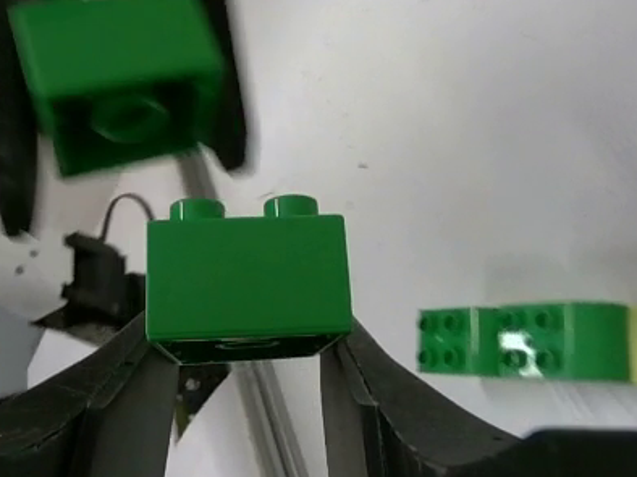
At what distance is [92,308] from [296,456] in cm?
21.3

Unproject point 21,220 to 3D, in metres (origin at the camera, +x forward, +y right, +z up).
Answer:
(0.109, -0.053, 0.003)

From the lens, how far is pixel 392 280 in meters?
0.412

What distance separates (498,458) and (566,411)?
292 millimetres

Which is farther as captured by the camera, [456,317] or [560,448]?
[456,317]

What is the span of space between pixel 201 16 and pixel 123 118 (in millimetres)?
24

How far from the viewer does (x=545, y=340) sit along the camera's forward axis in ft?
0.874

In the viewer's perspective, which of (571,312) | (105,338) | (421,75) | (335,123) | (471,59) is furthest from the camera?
(105,338)

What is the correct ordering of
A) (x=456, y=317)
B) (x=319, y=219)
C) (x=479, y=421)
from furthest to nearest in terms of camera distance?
(x=456, y=317), (x=319, y=219), (x=479, y=421)

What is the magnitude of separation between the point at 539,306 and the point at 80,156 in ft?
0.684

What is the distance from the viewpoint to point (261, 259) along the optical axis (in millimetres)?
100

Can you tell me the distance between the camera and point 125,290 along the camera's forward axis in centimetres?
55.9

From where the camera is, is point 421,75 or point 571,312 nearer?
point 571,312

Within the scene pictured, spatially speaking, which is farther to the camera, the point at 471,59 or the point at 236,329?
the point at 471,59

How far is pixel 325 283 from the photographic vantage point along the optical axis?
10.0 cm

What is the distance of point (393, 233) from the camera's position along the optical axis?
419 mm

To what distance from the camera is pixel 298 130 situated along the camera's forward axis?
0.532m

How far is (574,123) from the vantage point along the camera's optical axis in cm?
32.8

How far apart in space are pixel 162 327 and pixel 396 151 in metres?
0.350

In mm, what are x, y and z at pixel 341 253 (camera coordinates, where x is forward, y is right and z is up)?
(102, 4, -2)

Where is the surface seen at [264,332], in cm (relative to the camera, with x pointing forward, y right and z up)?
(9.7, -0.8, -1.4)

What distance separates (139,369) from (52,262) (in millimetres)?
452

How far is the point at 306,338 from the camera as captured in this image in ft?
0.333
